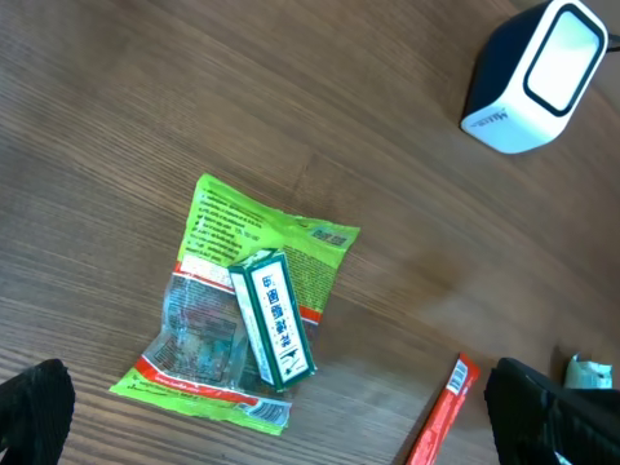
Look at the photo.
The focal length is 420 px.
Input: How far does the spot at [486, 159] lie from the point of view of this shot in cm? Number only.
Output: 46.1
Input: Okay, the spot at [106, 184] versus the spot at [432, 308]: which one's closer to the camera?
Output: spot at [106, 184]
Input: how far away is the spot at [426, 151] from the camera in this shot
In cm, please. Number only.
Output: 41.9
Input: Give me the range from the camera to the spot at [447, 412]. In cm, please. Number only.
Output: 42.3
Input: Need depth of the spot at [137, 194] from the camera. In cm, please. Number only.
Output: 28.9
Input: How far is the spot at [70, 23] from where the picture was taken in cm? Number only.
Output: 26.9
